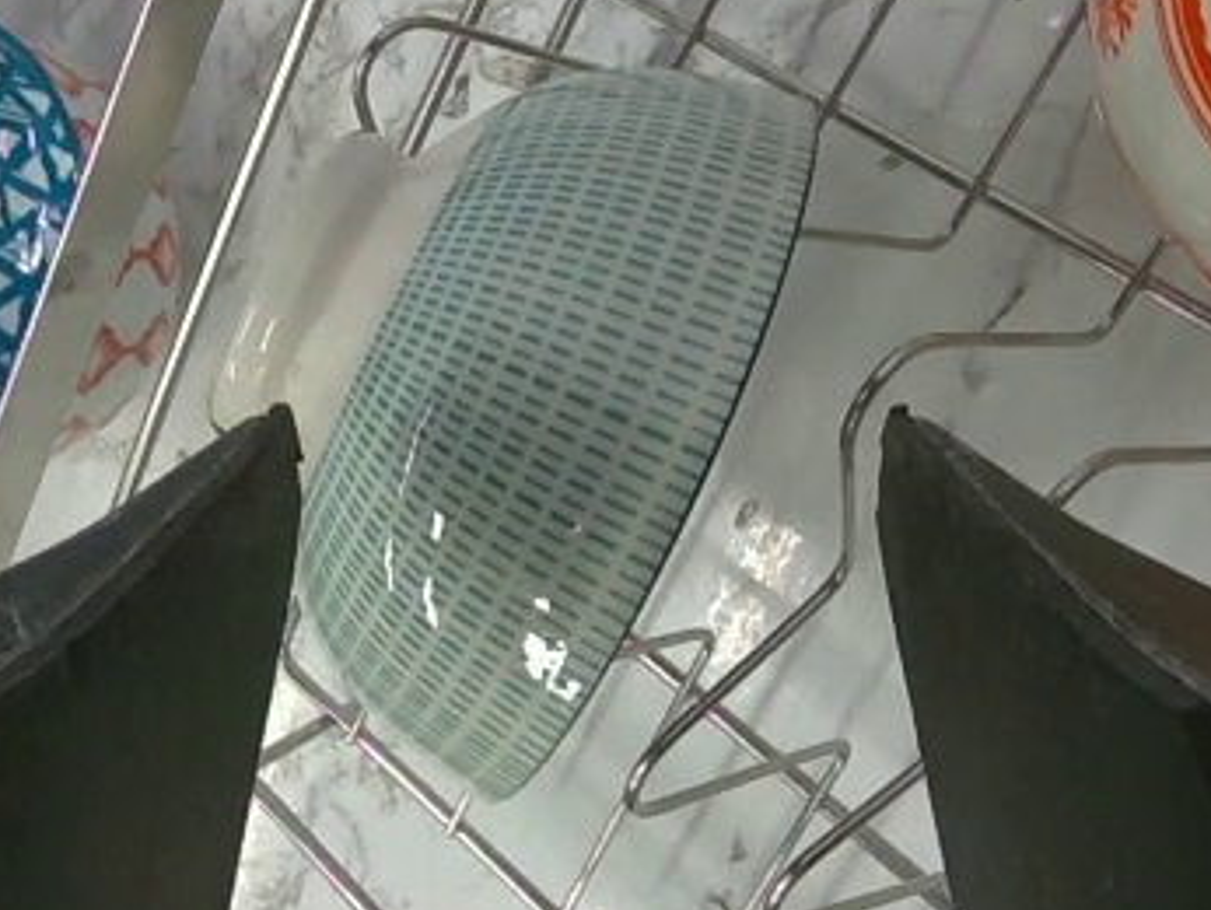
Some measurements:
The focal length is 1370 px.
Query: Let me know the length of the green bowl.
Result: around 94 millimetres
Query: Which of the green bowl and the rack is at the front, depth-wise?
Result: the green bowl
